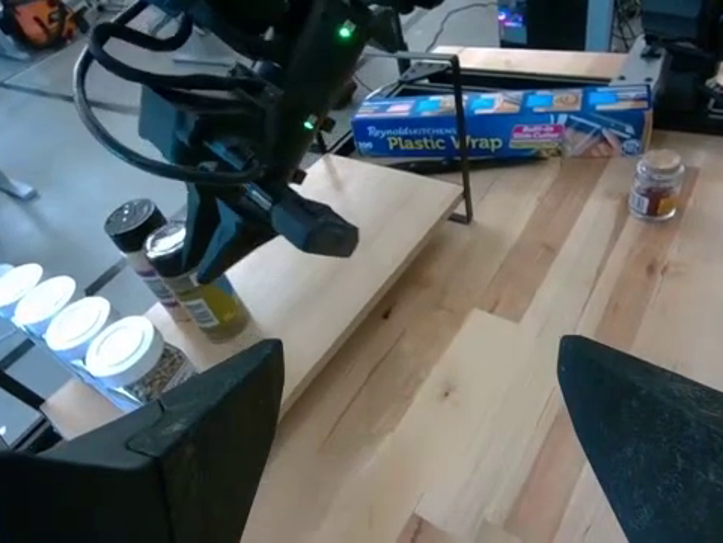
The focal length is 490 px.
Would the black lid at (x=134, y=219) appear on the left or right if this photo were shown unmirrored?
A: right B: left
B
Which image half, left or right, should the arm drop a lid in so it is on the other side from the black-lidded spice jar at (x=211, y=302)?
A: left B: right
B
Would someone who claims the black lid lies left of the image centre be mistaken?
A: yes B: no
B
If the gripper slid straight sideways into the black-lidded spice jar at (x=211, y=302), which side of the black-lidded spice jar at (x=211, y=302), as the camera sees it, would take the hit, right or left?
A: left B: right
B
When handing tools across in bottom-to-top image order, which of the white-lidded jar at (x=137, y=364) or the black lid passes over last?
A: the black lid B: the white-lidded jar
A
